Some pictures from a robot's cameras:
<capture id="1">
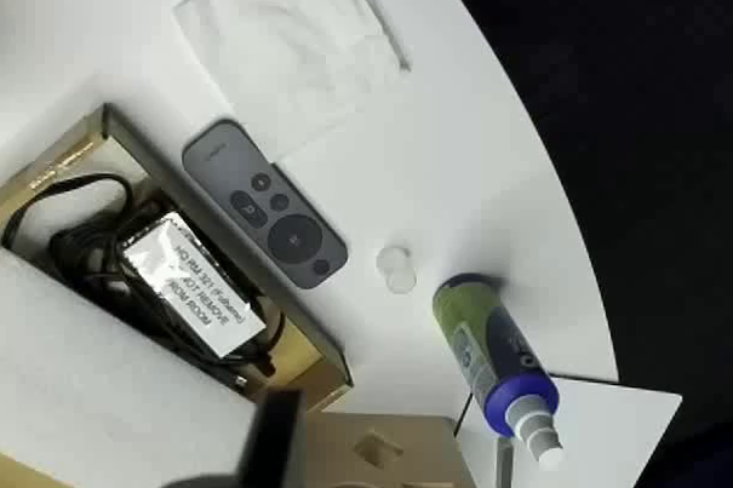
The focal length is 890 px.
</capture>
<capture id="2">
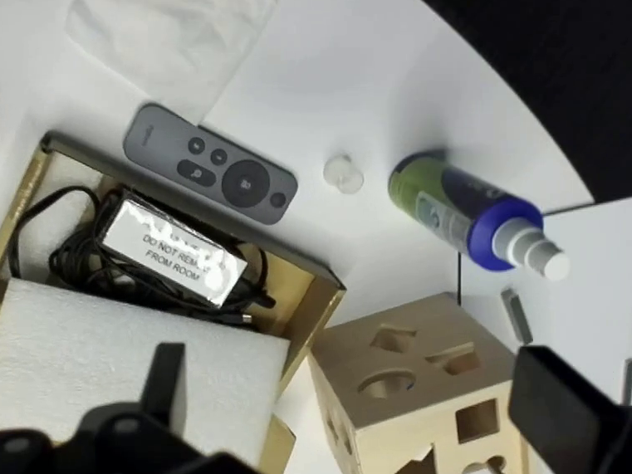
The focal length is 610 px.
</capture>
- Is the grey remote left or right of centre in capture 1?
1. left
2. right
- 1
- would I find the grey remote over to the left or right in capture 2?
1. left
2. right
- 1
